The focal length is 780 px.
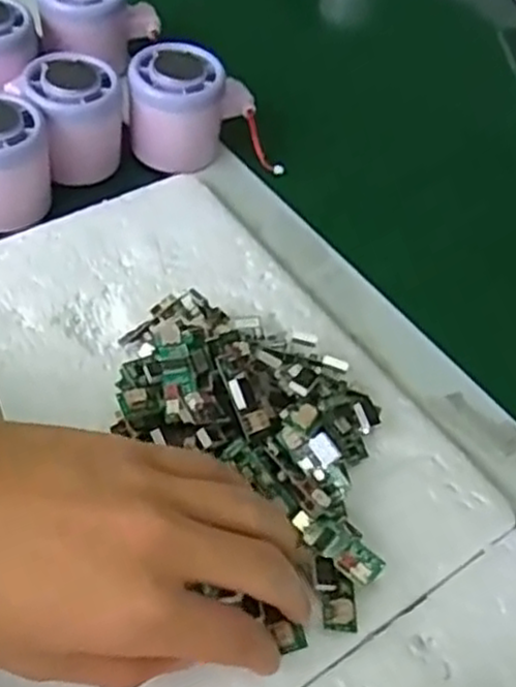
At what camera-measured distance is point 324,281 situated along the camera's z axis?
45.0 cm

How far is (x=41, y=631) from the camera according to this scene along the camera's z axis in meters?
0.220

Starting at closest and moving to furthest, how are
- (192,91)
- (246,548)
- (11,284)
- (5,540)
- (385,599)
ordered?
1. (5,540)
2. (246,548)
3. (385,599)
4. (11,284)
5. (192,91)

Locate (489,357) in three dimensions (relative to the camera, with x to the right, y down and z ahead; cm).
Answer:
(18.3, 1.2, 62.3)

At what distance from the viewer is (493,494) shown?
1.168 ft

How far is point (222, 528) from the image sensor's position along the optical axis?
24.8cm

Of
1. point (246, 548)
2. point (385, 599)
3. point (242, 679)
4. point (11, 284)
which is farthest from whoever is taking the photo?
point (11, 284)

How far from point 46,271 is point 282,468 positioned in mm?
169

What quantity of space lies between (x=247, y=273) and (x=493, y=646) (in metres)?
0.218

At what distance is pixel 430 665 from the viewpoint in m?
0.305

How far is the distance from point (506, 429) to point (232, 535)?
197 mm

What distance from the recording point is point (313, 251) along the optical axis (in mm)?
458

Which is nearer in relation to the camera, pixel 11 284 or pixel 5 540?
pixel 5 540

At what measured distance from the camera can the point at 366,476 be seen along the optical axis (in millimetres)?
351

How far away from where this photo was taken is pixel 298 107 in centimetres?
66.5

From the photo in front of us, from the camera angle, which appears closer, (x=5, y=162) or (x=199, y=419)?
(x=199, y=419)

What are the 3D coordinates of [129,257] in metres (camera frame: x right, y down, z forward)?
(-0.069, -0.045, 0.416)

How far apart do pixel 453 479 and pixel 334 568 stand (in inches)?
3.16

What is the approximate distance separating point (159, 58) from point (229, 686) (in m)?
0.344

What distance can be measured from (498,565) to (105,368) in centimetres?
20.0

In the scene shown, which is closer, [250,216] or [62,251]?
[62,251]

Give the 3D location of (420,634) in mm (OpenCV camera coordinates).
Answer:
(66, 119, 312)

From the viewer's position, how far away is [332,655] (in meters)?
0.302
